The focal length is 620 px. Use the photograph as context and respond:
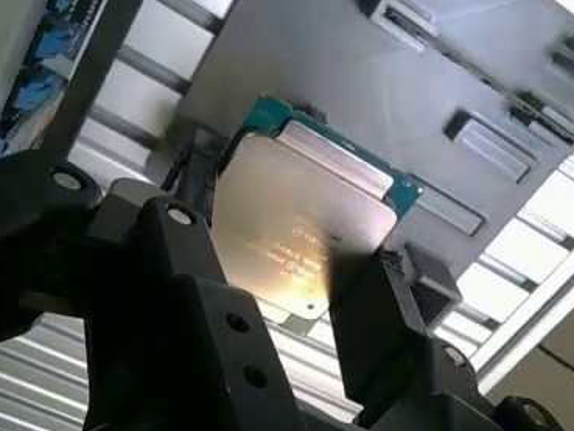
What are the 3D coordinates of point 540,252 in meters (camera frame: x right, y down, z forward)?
(0.173, 0.026, 0.423)

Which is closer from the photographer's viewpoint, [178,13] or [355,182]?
[355,182]

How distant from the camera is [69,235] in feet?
0.328

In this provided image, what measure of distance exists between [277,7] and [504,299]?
0.842 feet

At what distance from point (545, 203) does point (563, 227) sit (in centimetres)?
2.5

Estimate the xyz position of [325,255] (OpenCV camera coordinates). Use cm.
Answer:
(0.9, 1.0, 14.7)

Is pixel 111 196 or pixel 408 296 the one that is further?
pixel 408 296

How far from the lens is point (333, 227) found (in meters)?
0.143

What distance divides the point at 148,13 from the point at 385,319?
10.27 inches

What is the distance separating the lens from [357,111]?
1.192ft

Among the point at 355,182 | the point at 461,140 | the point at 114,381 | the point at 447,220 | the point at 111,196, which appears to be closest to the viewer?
the point at 114,381

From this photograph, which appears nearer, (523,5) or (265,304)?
(265,304)

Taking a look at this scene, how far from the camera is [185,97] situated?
13.95 inches

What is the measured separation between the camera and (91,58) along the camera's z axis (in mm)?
327

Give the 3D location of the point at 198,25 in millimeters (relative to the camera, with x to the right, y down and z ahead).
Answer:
(-49, -104, 342)

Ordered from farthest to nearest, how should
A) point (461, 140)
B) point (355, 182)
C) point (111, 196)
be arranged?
point (461, 140) > point (355, 182) > point (111, 196)

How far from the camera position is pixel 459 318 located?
17.54 inches

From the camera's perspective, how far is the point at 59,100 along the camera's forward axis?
334 mm

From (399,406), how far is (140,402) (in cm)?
4.9

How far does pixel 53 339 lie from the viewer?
431 mm

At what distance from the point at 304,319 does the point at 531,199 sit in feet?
0.962

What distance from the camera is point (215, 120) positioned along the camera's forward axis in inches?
14.21

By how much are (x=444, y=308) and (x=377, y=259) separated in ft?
0.839
